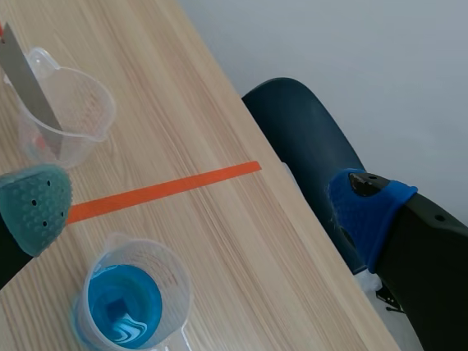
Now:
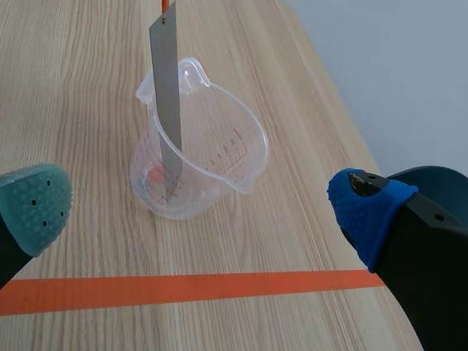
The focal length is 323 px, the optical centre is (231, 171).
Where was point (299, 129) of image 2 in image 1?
[159, 72]
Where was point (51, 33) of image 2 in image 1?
out of view
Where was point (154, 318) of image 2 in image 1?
[69, 232]
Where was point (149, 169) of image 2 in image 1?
[35, 138]
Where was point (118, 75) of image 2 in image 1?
out of view
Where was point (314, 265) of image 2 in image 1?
[181, 174]
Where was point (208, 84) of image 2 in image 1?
[58, 68]
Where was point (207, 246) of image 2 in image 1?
[96, 180]
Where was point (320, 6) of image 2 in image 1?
out of view
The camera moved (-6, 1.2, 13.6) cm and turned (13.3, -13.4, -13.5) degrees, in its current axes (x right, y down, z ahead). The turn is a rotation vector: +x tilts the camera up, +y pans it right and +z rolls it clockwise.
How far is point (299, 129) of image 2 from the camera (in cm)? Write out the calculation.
Same point in image 1: (159, 72)
Lens distortion: small
Corrected for the turn = (159, 72) rotated by (-13.3, 13.4, 13.5) degrees = (252, 146)
Parallax in x = 252 - 299 = -47 px
Pixels from centre = 252 - 231 = 21 px
Depth = (focal length × move right - pixels from centre × move ahead) / parallax = (323 × (-6) - 21 × 13.6) / (-47) = (-1938 - 285.6) / (-47) = -2223.6 / (-47) = 47.3 cm
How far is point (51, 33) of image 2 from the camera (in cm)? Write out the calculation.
Same point in image 1: out of view, so can't triangulate
Depth by eye ≈ 31.3 cm
